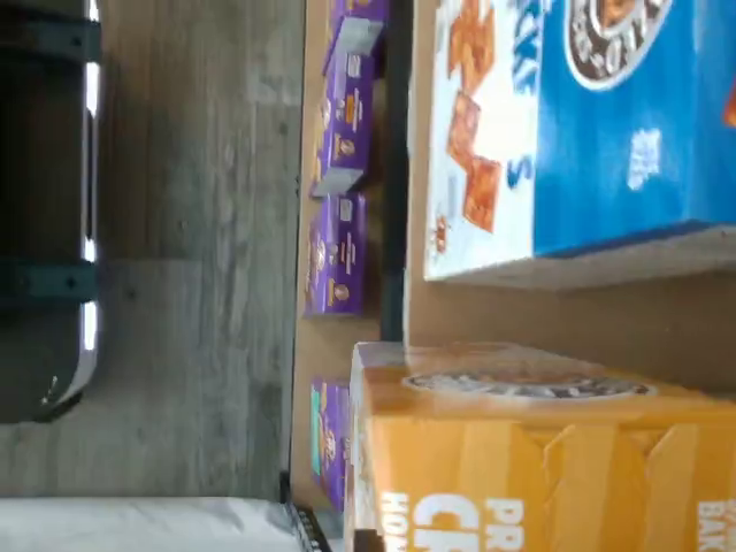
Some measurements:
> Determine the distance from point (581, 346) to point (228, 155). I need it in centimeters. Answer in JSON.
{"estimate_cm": 79.9}
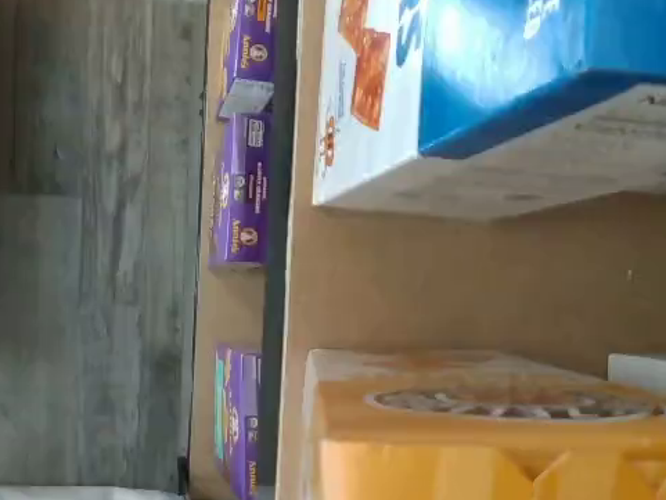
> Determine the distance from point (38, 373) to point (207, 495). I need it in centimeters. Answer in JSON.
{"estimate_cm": 24.8}
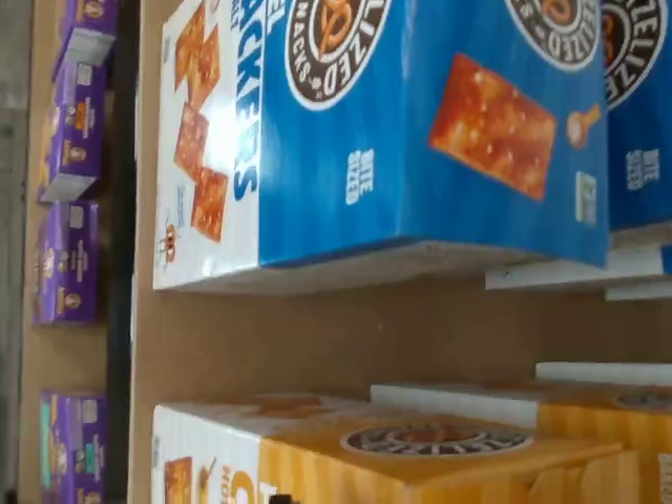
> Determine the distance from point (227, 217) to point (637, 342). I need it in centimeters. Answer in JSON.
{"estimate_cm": 40.3}
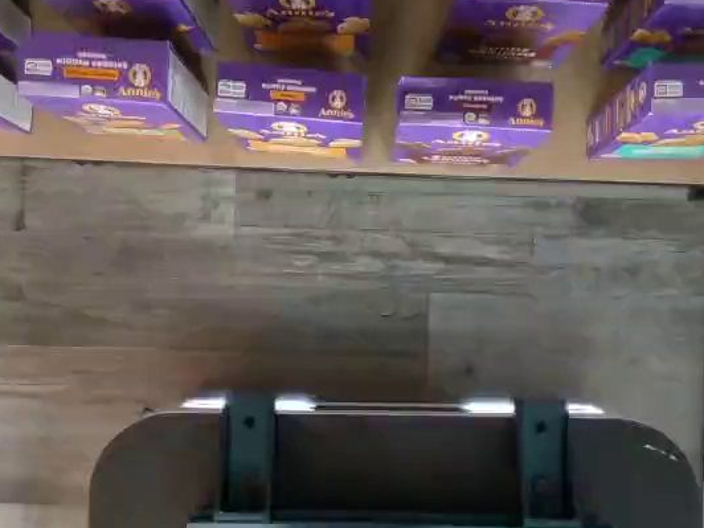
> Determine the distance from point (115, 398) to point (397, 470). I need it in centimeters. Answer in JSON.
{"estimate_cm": 47.2}
